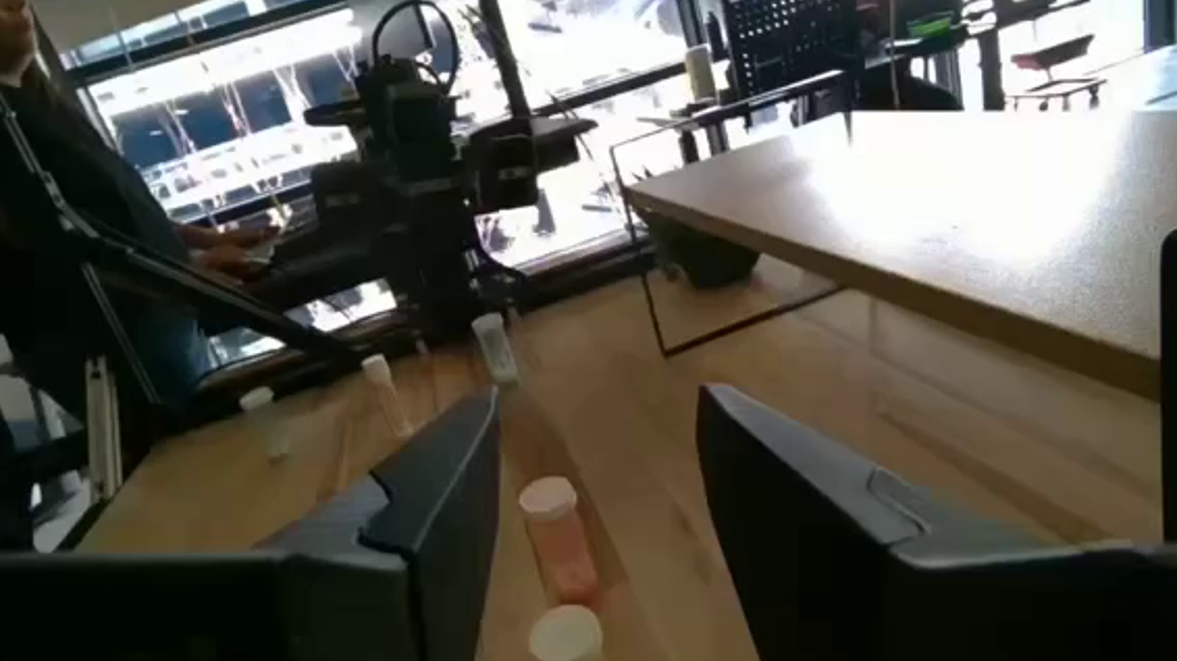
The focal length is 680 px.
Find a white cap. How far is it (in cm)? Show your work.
Position in the image: (566, 630)
Edges: (531, 637), (602, 637)
Size in pixels = 602 - 531 = 71 px
Real size ≈ 2.6 cm
Depth = focal length · real size / size in pixels = 680 · 2.6 / 71 = 24.9 cm
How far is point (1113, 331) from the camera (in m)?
0.17
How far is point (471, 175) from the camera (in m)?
0.60
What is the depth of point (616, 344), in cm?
61.6
